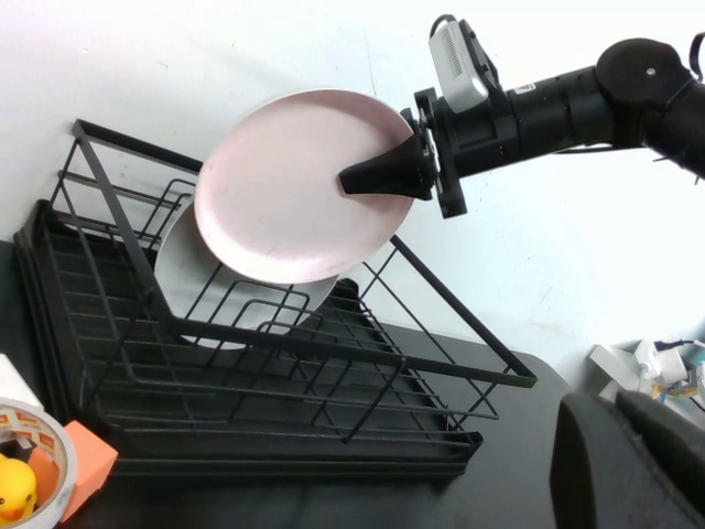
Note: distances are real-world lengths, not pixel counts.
[INFO] the spot at (41,324) distance from the spot at (218,507): 8.1 in
[INFO] viewer distance to the spot at (138,359): 22.2 in
[INFO] depth to the spot at (444,257): 37.5 in
[INFO] the spot at (664,308) z-depth: 51.9 in
